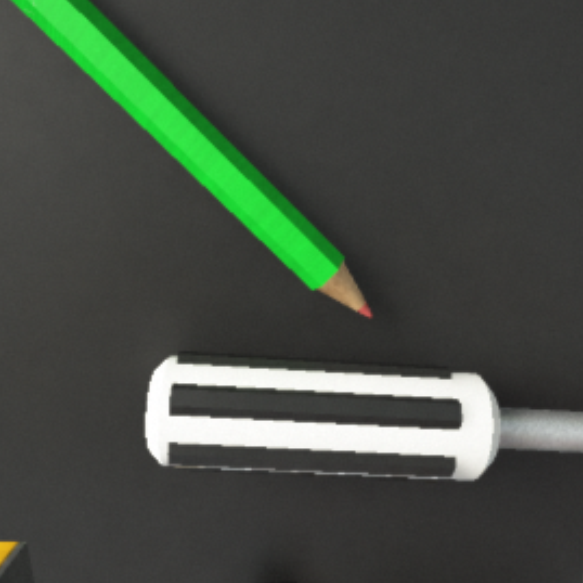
Question: Quick check: how far is the pencil near (120,68) from the spot at pixel (115,315)? In cm, please. Tell me briefly.
Answer: It's about 5.2 centimetres.

Question: Does the spot at pixel (328,11) lie farther from the camera than the spot at pixel (300,484)?
Answer: no

Question: Taking depth into account, what's the distance between the spot at pixel (319,499) and the spot at pixel (152,243)? In cm, please. Tell me briefly.
Answer: About 7.9 centimetres.

Question: Work out how far the spot at pixel (328,11) is from the screwdriver near (363,419). In cm, please. Tell me briefly.
Answer: About 8.2 centimetres.

